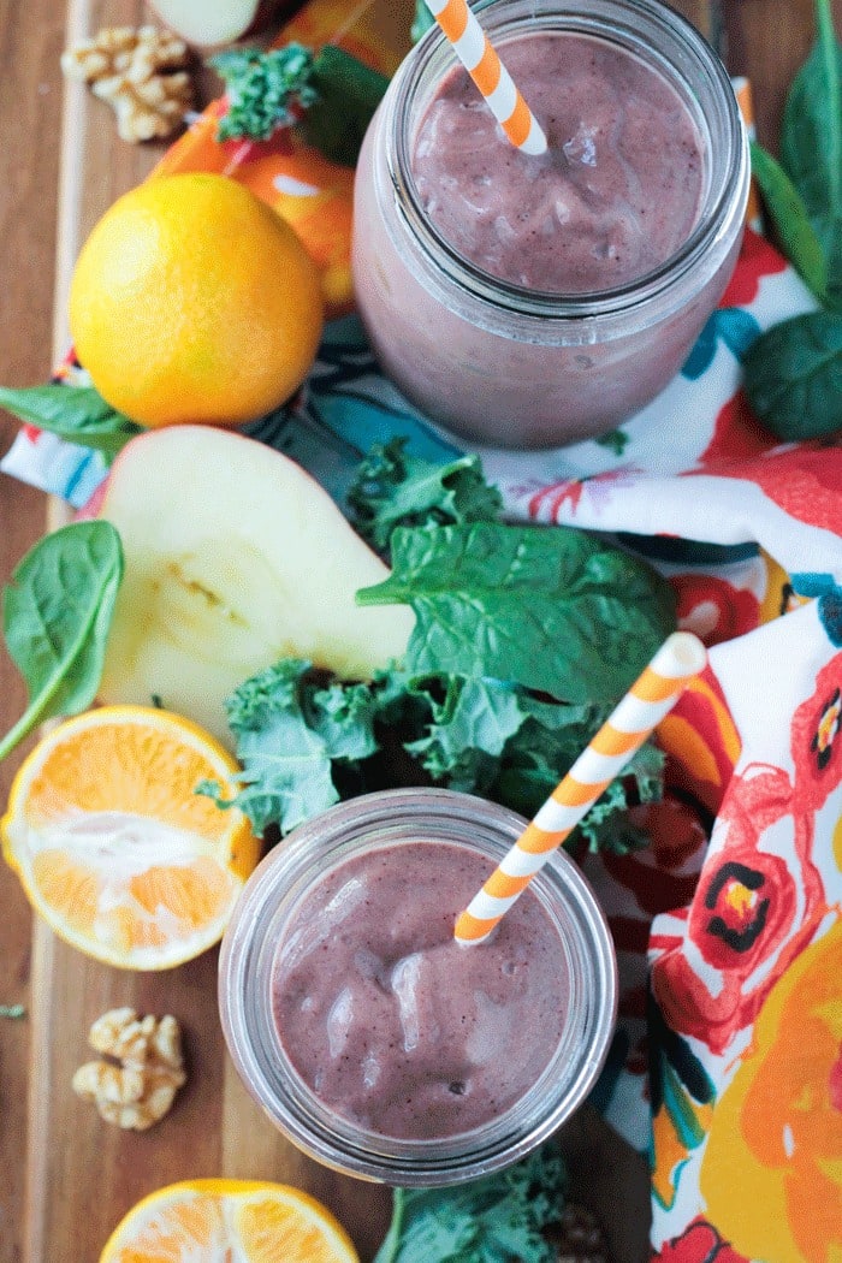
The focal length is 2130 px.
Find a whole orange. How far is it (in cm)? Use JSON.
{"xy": [196, 303], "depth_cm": 51.3}
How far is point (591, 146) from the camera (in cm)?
48.9
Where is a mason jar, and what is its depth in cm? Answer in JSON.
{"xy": [283, 940], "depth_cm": 49.4}
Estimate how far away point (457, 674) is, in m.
0.493
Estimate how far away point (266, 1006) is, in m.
0.491
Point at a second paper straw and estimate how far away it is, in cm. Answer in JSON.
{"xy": [586, 781], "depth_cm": 40.6}
